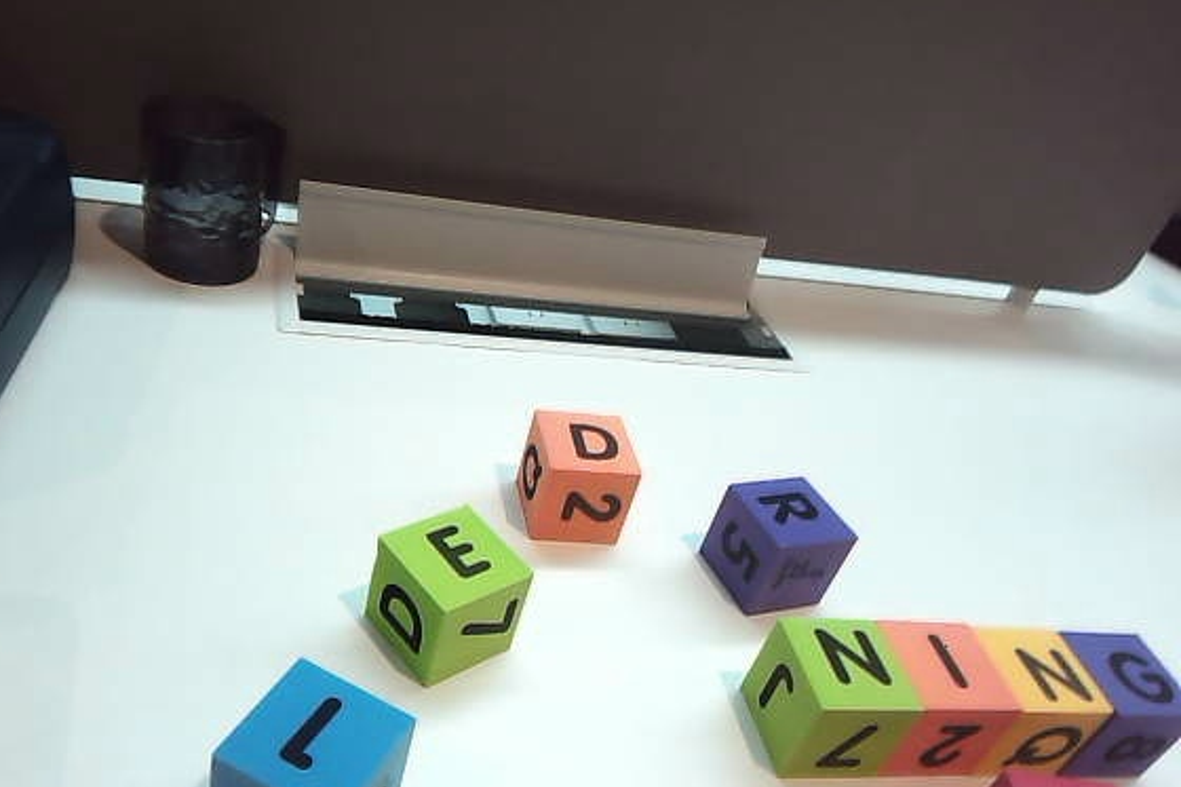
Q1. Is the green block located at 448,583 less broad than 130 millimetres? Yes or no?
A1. yes

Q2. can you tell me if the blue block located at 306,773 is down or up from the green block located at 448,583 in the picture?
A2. down

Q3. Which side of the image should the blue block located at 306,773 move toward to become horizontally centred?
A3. right

